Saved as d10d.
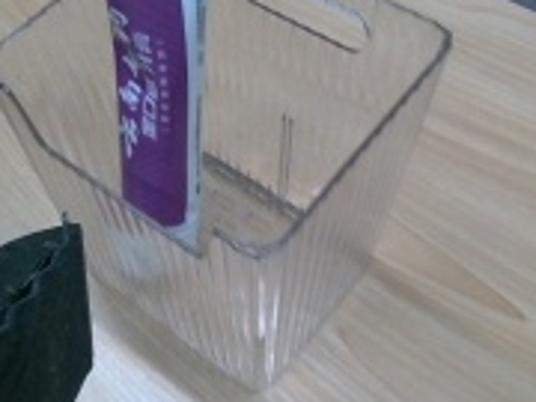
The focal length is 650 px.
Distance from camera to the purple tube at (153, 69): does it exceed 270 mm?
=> No
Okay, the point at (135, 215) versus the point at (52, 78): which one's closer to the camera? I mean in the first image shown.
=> The point at (135, 215)
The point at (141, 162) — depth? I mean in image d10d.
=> About 235 mm
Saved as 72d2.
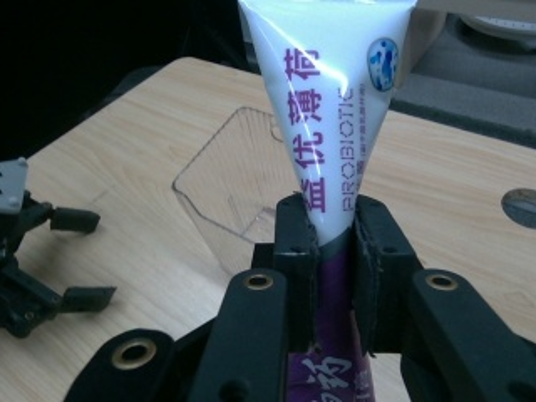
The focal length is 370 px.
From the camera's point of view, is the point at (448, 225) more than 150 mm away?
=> Yes
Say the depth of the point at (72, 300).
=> About 296 mm
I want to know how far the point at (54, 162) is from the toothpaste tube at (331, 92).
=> About 496 mm
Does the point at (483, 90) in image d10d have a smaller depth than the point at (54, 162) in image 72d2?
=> Yes
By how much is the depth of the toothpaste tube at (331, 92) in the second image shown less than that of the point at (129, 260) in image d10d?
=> 147 mm
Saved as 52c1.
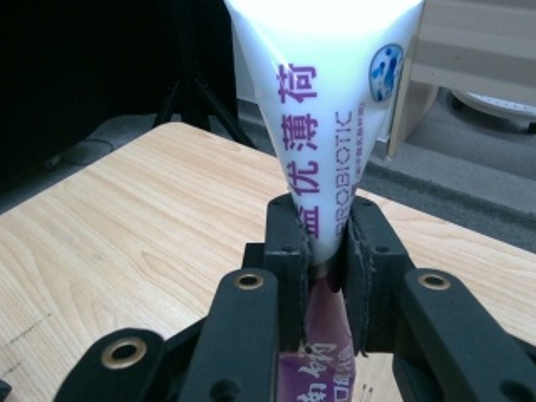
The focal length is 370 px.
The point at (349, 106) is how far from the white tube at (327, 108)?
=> About 4 mm
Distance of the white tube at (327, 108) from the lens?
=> About 71 mm
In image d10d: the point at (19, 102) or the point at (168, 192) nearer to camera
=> The point at (19, 102)
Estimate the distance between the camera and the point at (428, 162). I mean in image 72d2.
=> About 378 mm
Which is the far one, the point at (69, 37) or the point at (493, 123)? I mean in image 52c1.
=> The point at (493, 123)
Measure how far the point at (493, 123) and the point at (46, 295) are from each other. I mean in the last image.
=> About 1749 mm
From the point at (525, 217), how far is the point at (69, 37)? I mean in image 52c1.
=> About 1607 mm
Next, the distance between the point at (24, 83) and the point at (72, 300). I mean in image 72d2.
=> About 1348 mm
